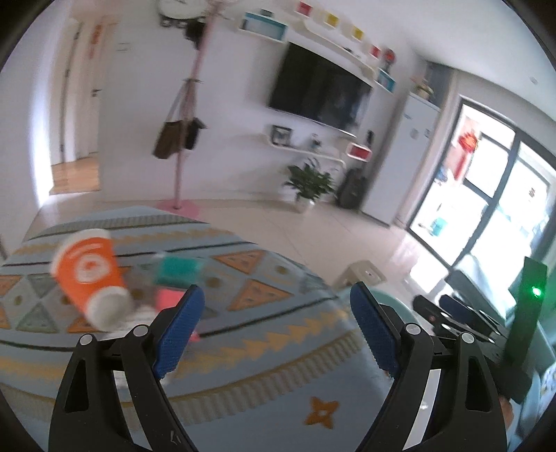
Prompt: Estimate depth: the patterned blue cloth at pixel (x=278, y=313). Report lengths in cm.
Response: Roughly 24.3 centimetres from the viewpoint.

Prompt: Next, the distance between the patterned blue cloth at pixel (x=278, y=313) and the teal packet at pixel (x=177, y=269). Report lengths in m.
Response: Roughly 0.130 metres.

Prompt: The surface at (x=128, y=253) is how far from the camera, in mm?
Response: It's roughly 239 millimetres from the lens.

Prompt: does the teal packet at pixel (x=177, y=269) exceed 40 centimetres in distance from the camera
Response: No

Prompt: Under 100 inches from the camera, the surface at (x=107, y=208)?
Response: Yes

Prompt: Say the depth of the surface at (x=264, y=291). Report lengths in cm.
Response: Close to 26.5 centimetres.

